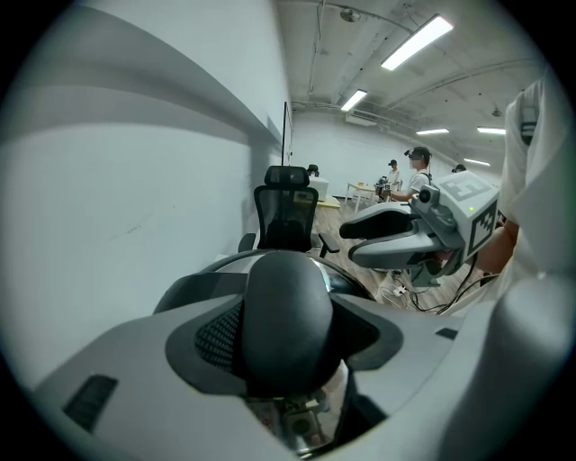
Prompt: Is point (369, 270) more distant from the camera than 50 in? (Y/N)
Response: Y.

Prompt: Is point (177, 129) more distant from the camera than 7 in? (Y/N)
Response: Y.

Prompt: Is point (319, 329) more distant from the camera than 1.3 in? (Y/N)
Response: Y.

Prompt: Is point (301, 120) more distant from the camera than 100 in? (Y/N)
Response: Y.

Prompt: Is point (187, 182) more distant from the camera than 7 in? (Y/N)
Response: Y.

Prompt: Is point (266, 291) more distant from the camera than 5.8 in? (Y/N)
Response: N.

